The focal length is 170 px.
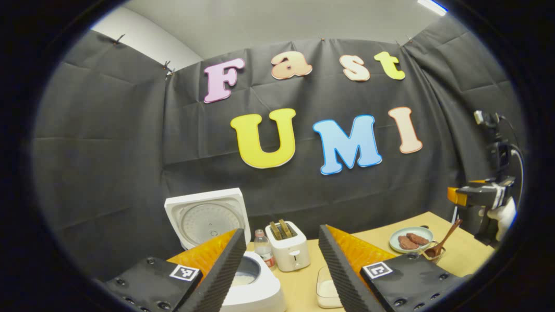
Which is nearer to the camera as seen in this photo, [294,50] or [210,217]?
[210,217]

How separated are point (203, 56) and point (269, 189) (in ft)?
9.090

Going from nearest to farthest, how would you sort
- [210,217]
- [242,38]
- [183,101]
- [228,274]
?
[228,274] → [210,217] → [183,101] → [242,38]

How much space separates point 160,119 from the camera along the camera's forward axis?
3.033 ft

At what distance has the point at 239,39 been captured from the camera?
1.892 m

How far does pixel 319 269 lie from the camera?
1.665ft

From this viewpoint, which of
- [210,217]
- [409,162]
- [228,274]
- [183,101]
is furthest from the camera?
[183,101]

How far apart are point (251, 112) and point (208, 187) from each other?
0.553 metres

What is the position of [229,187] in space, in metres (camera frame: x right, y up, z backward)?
(-0.276, -0.205, -0.909)

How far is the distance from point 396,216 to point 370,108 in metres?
0.779

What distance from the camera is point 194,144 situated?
0.931 meters

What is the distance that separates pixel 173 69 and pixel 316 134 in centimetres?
133.9

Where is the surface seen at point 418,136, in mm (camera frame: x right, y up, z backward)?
(888, 136, -769)

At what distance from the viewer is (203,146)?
927 mm

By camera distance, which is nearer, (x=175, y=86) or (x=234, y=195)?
(x=234, y=195)

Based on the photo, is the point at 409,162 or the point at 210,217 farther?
the point at 409,162

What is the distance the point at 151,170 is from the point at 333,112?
114.5 cm

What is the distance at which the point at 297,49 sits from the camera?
901mm

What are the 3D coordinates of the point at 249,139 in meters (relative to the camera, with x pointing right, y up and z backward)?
(-0.153, 0.105, -0.900)

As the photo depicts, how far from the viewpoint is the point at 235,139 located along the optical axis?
3.005 feet

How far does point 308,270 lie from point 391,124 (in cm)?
97.8

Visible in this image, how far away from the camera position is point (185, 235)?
1.417ft

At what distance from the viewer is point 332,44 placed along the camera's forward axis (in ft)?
2.823
